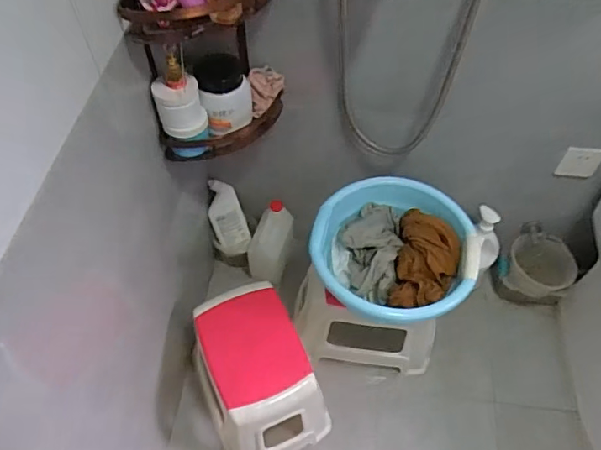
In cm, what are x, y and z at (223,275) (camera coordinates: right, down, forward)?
(-23.5, 15.4, 154.1)

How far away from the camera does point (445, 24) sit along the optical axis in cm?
93.8

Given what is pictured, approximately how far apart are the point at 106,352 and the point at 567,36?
1.188m

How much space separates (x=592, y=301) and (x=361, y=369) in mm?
639

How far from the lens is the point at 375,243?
43.57 inches

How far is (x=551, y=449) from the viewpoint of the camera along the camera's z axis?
3.746 ft

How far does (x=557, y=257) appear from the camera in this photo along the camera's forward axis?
1391mm

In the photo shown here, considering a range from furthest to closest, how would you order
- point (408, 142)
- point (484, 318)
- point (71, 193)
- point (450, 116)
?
point (484, 318)
point (450, 116)
point (408, 142)
point (71, 193)

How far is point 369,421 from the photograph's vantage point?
132.9cm

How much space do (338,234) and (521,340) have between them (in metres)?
0.697

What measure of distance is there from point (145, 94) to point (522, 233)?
1052 millimetres

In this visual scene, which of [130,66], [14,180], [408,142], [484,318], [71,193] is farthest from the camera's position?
[484,318]

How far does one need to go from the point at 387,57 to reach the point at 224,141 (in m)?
0.373

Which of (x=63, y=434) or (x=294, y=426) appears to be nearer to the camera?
(x=63, y=434)

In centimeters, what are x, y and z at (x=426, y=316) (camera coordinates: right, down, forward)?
(25.7, 18.6, 103.5)

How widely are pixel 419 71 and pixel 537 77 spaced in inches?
15.35

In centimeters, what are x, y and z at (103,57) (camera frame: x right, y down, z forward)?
(-29.3, -25.0, 75.7)

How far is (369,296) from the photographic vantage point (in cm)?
107.1

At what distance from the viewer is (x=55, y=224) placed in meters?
0.687

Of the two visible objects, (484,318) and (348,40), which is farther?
(484,318)

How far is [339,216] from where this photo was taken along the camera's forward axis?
1159 mm

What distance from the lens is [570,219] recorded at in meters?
1.339

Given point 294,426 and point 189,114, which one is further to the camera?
point 294,426
